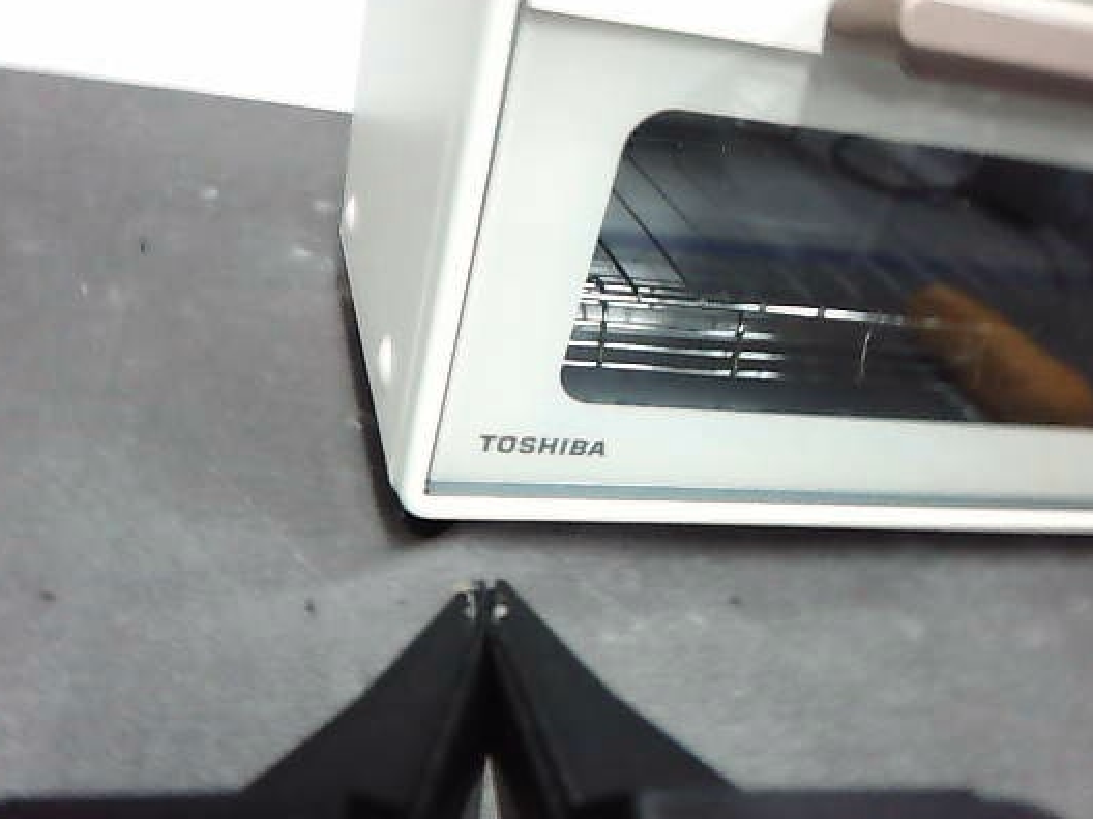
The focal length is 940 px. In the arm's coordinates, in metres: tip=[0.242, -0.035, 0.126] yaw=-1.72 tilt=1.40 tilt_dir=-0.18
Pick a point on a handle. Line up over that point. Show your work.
Handle: at (947, 40)
Spot straight below the gripper: below the picture
Error right in the picture: about 0.085 m
Error up in the picture: about 0.123 m
Picture right, in the arm's axes = (cos(yaw), sin(yaw)) = (cos(-1.72), sin(-1.72)) = (-0.149, -0.989)
Picture up, in the arm's axes = (-sin(yaw), cos(yaw)) = (0.989, -0.149)
Move = error right * picture right + error up * picture up = 0.085 * (-0.149, -0.989) + 0.123 * (0.989, -0.149) = (0.109, -0.102) m
New position = tip + move = (0.242, -0.035) + (0.109, -0.102) = (0.351, -0.137) m
Distance to move = sqrt(0.109^2 + (-0.102)^2) = 0.149 m
Lined up before moving (within 0.02 m)? 0.149 >= 0.02, so no
